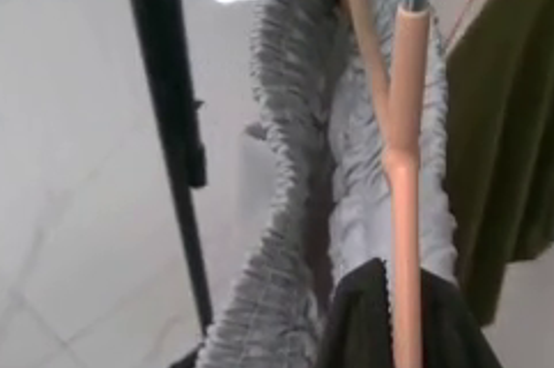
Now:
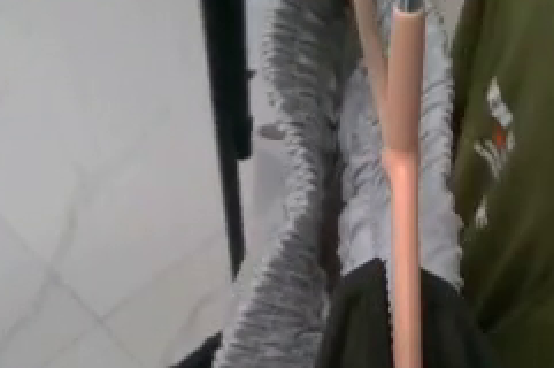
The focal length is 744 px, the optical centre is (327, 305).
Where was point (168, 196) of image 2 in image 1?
[138, 213]
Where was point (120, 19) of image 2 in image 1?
[92, 28]
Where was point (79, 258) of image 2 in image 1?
[45, 278]
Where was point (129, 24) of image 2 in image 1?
[102, 33]
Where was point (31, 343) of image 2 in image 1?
out of view
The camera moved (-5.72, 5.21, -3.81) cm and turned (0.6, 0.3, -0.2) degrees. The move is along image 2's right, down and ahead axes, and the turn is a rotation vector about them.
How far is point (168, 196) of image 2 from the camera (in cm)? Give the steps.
In image 1: (138, 213)
Lens distortion: small
Without the rotation = (138, 213) rotated by (-0.6, -0.3, 0.2) degrees = (134, 220)
Shift in x = 134 − 168 = -34 px
Pixels from centre = 134 − 327 = -193 px
Depth = (focal length × move right − pixels from centre × move ahead) / shift = (744 × (-5.72) − (-193) × (-3.81)) / (-34) = (-4255.68 − 735.33) / (-34) = -4991.01 / (-34) = 146.8 cm
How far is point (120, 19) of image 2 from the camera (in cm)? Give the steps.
In image 1: (92, 28)
Lens distortion: small
Without the rotation = (92, 28) rotated by (-0.6, -0.3, 0.2) degrees = (90, 36)
Shift in x = 90 − 120 = -30 px
Pixels from centre = 90 − 327 = -237 px
Depth = (focal length × move right − pixels from centre × move ahead) / shift = (744 × (-5.72) − (-237) × (-3.81)) / (-30) = (-4255.68 − 902.97) / (-30) = -5158.65 / (-30) = 172.0 cm
